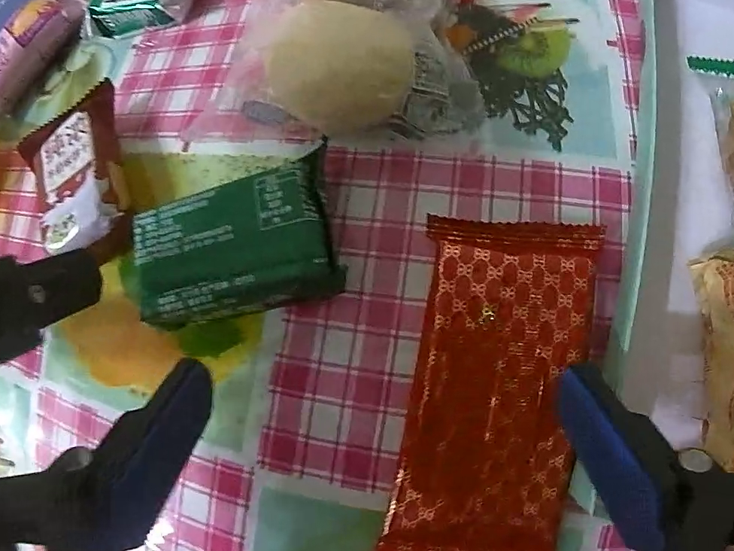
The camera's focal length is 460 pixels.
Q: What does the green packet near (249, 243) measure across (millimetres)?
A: 44 mm.
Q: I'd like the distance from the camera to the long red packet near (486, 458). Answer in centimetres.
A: 12.8 cm.
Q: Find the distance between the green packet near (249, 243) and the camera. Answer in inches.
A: 5.7 in.
